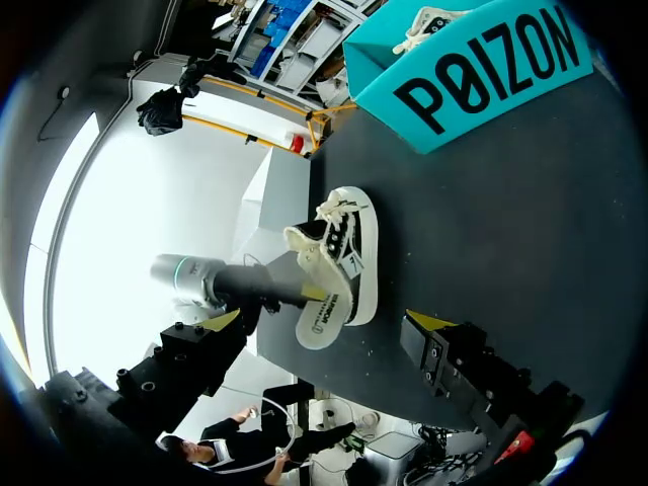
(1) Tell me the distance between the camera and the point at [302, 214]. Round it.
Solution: About 0.60 m
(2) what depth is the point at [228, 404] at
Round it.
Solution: About 1.30 m
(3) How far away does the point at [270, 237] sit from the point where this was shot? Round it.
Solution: About 0.57 m
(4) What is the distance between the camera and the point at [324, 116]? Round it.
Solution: About 2.17 m
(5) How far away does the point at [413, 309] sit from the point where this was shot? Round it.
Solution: About 0.27 m
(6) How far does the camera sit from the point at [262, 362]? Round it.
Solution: About 1.57 m
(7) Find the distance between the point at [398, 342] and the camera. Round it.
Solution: About 0.27 m
